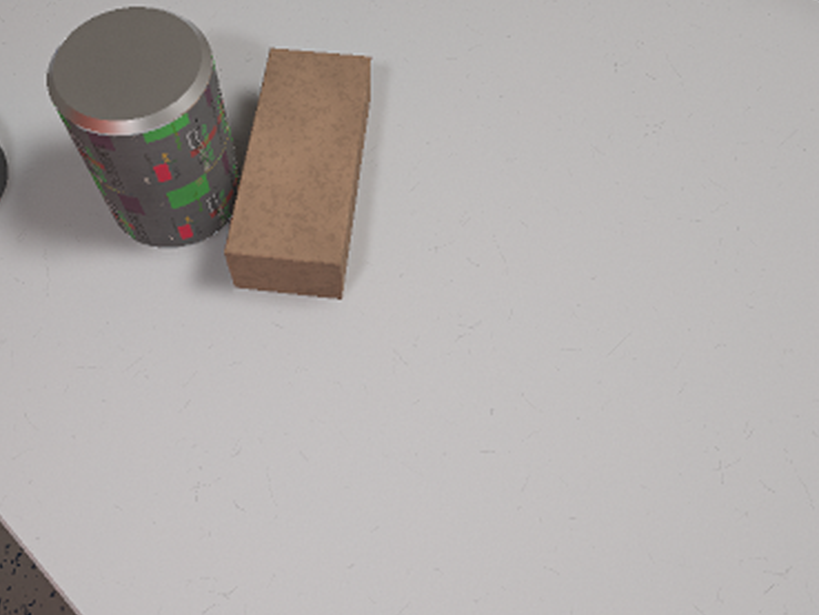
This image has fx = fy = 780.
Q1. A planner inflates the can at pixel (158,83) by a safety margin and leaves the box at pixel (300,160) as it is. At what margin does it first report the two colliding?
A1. 0.3 in

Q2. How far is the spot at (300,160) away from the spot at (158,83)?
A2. 3.5 in

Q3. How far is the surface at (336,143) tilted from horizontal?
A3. 0 degrees

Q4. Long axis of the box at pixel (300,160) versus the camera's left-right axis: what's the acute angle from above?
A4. 85 degrees

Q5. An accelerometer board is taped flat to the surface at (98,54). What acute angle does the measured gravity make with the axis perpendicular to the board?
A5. 0 degrees

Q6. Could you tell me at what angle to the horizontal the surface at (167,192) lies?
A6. 90 degrees

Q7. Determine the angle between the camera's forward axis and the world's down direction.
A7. 24 degrees

